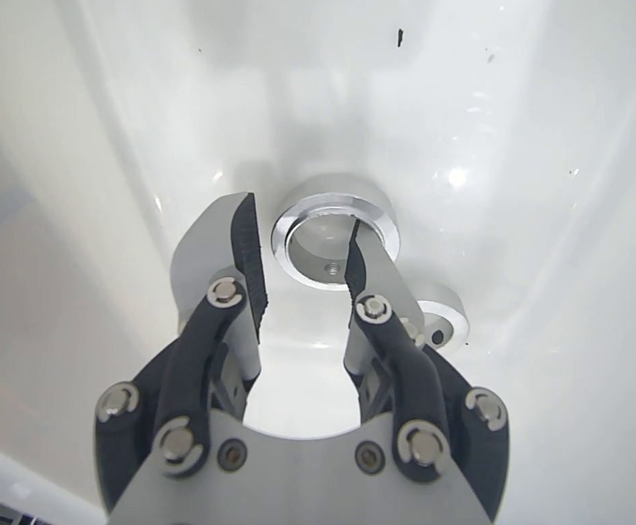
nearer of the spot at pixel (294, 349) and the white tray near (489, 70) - the white tray near (489, 70)
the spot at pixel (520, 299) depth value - 6.5 inches
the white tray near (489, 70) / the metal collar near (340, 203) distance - 2.5 inches
